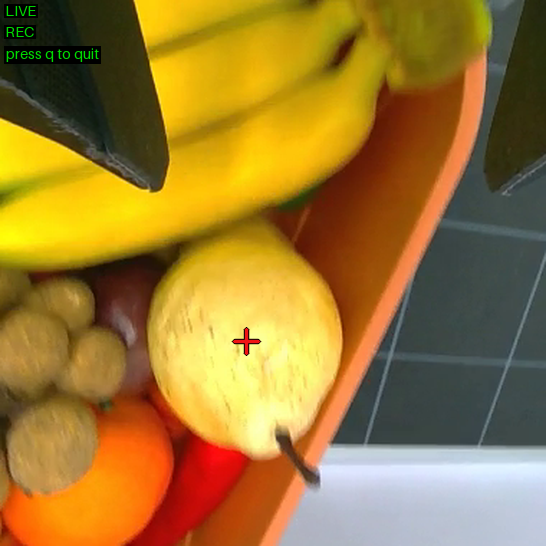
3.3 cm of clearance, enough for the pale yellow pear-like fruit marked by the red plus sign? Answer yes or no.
No

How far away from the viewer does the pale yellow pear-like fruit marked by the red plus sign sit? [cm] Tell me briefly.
Estimated at 18.2 cm.

